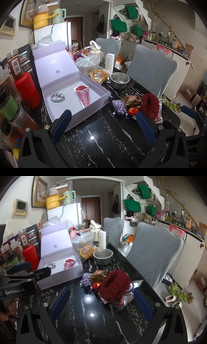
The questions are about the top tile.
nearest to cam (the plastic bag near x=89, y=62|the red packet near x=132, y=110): the red packet
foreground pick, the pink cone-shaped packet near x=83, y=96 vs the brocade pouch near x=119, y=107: the brocade pouch
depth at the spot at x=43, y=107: 27.0 cm
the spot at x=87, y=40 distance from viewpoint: 306.9 cm
